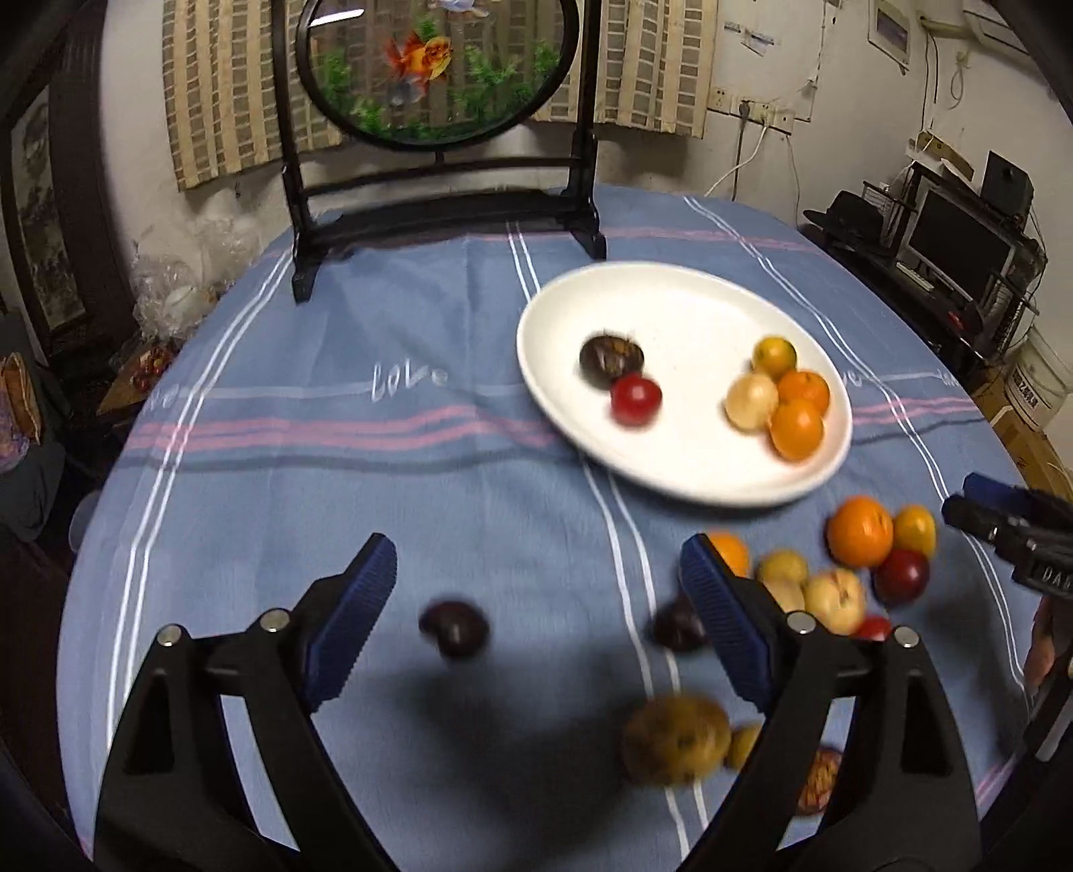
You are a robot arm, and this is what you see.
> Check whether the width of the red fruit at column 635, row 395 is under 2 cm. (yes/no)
No
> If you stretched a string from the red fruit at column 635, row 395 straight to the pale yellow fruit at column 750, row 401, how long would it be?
7.8 cm
